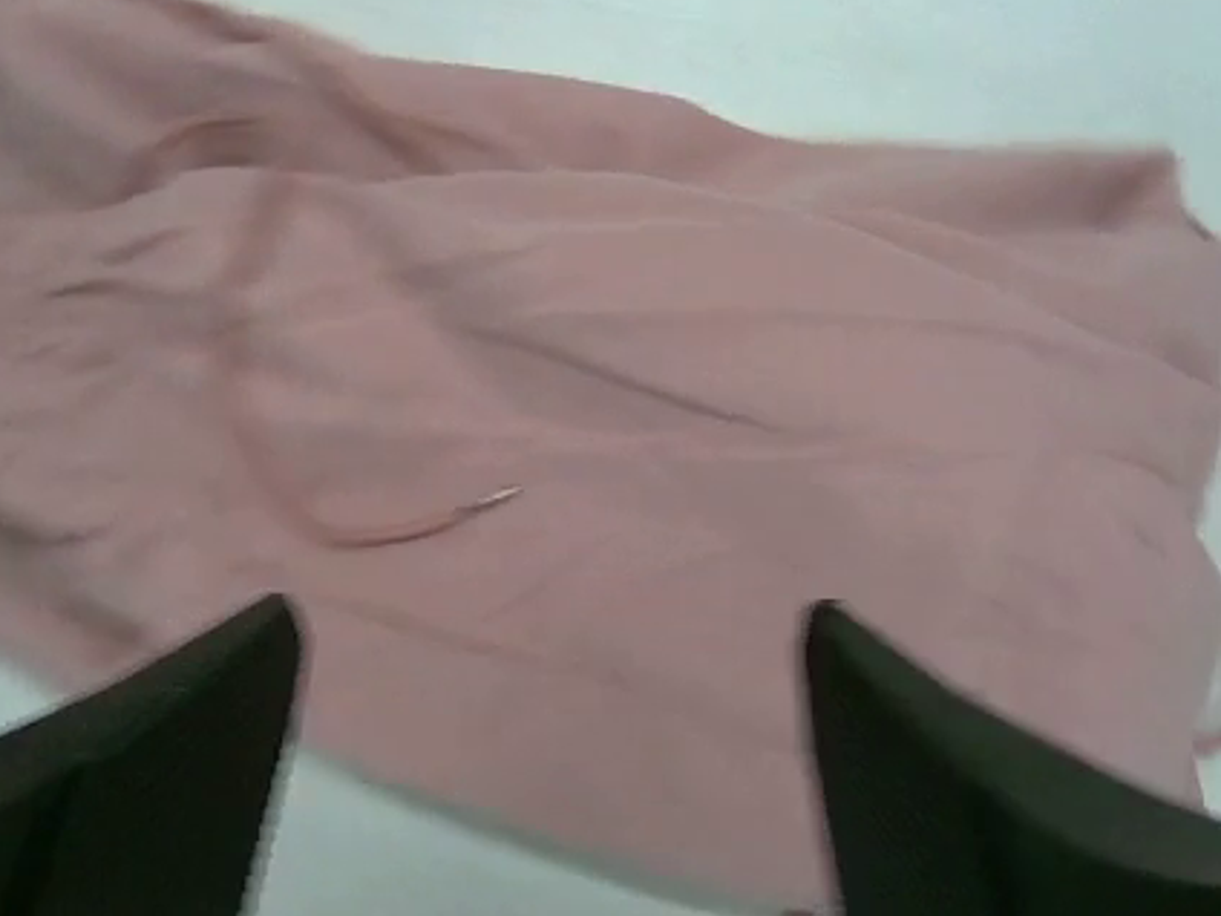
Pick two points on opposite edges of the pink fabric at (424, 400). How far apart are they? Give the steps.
Physical size ≈ 24.5 cm
Opposite edges: (361, 771), (482, 70)
Size in the image = √((482 − 361)² + (771 − 70)²) = 711 px
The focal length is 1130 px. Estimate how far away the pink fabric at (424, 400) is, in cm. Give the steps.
Distance from the camera = focal length × physical size / size in the image = 1130 × 24.5 / 711 = 38.9 cm
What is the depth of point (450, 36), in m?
0.395
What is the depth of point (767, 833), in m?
0.372
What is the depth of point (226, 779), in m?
0.123
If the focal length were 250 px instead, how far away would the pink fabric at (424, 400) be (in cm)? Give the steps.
Distance from the camera = focal length × physical size / size in the image = 250 × 24.5 / 711 = 8.6 cm
